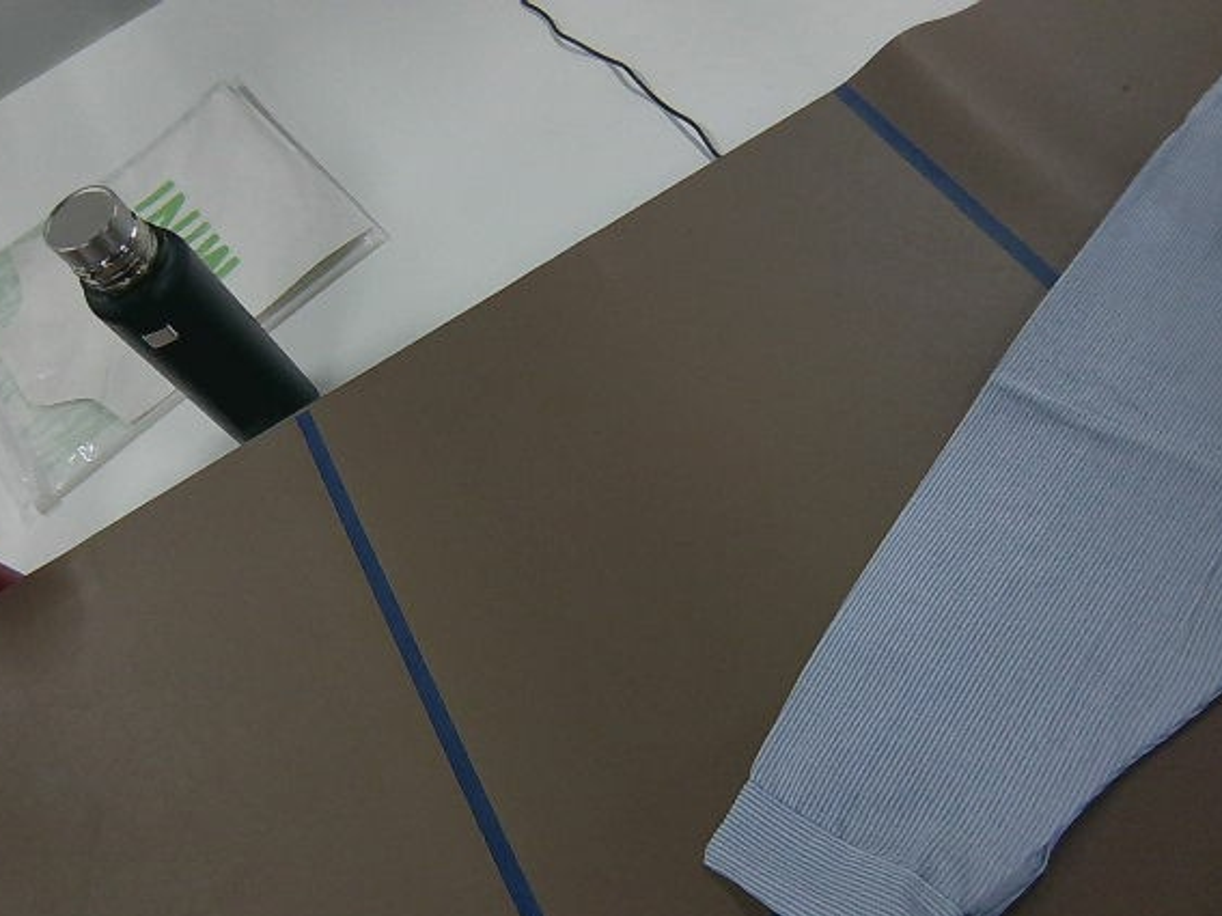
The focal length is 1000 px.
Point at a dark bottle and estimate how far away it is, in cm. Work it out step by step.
Location: (145, 281)
Edge pixels: (138, 350), (215, 274)
Apparent span = √((215 - 138)² + (350 - 274)²) = 108 px
True span ≈ 7.0 cm
Distance from the camera = focal length × true span / apparent span = 1000 × 7.0 / 108 = 64.8 cm
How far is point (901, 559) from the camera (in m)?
0.50
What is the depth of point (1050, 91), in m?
0.60
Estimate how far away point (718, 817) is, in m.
0.47
